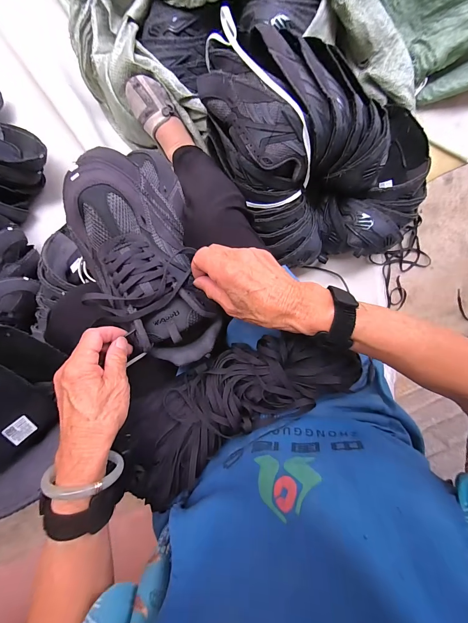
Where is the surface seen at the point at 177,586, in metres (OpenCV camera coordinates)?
(-0.044, 0.215, 0.220)

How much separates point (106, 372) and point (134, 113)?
573 mm

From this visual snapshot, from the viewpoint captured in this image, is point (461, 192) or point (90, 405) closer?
point (90, 405)

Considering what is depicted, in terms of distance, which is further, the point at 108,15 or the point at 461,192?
the point at 461,192

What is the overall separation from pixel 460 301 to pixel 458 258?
12.6 centimetres

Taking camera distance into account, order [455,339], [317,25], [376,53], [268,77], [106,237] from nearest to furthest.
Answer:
1. [455,339]
2. [106,237]
3. [268,77]
4. [317,25]
5. [376,53]

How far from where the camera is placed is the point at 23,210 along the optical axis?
0.681m

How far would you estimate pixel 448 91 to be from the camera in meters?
0.690

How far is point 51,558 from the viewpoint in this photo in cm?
23.6

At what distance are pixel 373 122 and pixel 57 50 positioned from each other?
2.454ft

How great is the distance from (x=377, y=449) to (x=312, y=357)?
107 millimetres

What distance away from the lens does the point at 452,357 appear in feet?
0.795

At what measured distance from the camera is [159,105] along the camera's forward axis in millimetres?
560

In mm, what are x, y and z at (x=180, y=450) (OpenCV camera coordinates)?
(-65, 167, 338)

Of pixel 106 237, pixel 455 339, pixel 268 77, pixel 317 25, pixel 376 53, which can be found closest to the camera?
pixel 455 339

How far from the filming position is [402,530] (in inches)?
7.35

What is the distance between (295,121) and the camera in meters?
0.469

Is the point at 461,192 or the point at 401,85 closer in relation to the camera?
the point at 401,85

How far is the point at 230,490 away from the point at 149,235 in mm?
291

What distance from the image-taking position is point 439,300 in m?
0.797

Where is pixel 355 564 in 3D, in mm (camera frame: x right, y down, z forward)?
(75, 156, 174)

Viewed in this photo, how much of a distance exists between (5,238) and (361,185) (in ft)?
2.520

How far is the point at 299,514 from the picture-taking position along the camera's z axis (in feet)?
0.706
